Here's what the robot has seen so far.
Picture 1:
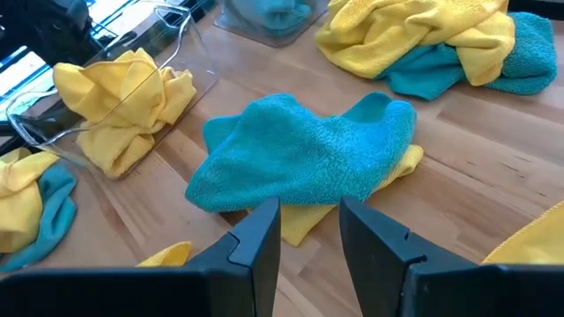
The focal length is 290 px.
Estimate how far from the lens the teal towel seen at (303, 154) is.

26.8 centimeters

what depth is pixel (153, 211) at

35.1 centimeters

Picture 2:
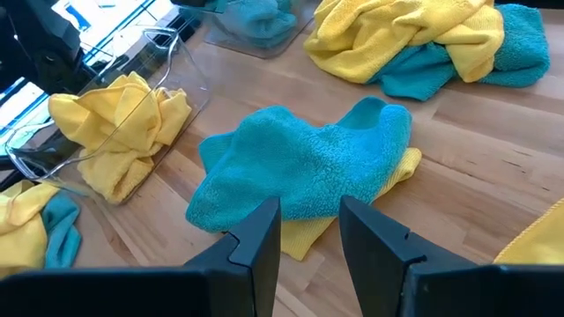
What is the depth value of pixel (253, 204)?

27.2 centimeters

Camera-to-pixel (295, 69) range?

42.1 centimeters

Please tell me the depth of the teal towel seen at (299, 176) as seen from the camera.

26.1 centimeters

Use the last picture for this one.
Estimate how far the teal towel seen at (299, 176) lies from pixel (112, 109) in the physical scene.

30.0 centimeters

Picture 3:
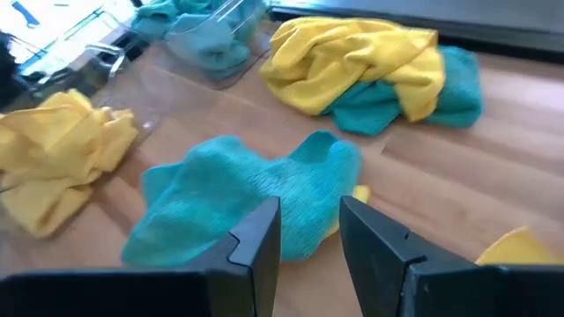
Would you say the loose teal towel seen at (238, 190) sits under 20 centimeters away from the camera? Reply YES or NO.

NO

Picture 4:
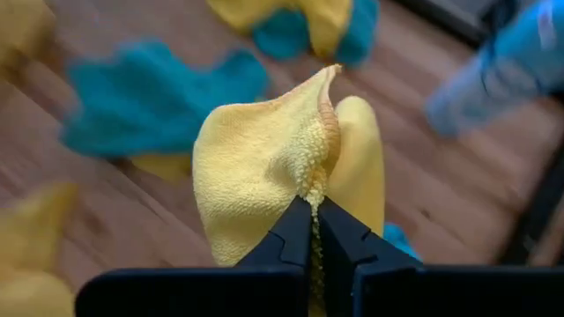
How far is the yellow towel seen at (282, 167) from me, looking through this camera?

12.0 centimeters

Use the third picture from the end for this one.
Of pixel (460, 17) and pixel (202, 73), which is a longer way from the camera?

Pixel (202, 73)

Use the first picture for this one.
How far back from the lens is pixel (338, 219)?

27.6 centimeters

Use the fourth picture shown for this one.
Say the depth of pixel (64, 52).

39.1 centimeters

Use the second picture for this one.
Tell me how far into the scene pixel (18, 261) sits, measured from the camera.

34.6 centimeters

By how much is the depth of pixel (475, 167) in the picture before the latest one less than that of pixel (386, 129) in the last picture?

9.4 centimeters

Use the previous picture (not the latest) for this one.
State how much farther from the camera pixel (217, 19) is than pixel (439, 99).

10.3 centimeters

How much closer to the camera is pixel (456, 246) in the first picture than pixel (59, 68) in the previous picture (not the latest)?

33.4 centimeters

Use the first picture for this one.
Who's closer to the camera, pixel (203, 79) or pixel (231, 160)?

Pixel (231, 160)

